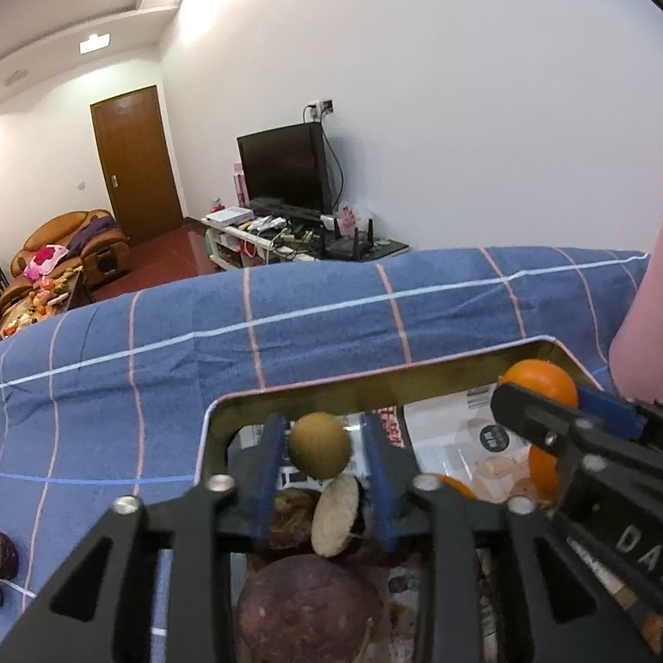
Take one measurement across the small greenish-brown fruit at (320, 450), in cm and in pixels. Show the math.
Actual size ≈ 2.4 cm
Opposite edges: (309, 413), (329, 480)
Size in pixels = sqrt((329 - 309)^2 + (480 - 413)^2) = 70 px
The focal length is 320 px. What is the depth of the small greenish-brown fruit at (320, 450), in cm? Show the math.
Distance from the camera = focal length * actual size / size in pixels = 320 * 2.4 / 70 = 11.0 cm
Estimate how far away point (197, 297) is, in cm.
20.1
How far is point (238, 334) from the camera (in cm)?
19.0
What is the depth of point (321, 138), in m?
1.162
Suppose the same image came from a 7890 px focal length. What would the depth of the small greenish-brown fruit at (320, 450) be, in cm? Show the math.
Distance from the camera = focal length * actual size / size in pixels = 7890 * 2.4 / 70 = 270.5 cm
